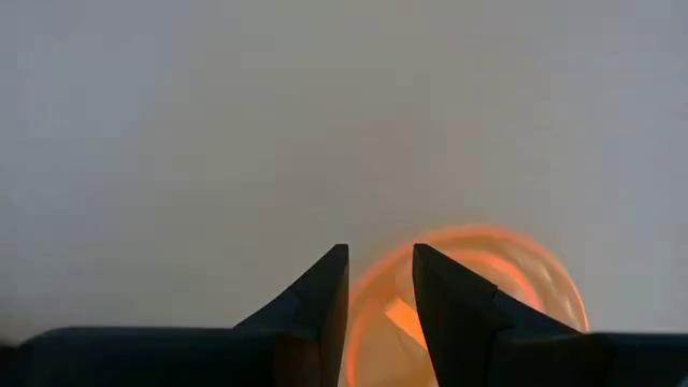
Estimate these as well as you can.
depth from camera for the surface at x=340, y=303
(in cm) 7.8 cm.
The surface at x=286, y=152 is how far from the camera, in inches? 7.0 in.
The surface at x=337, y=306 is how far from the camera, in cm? 7.3 cm.
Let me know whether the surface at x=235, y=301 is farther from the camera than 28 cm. No.
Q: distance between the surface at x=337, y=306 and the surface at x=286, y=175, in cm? 11.6 cm.
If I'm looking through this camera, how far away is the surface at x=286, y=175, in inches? 7.1 in.
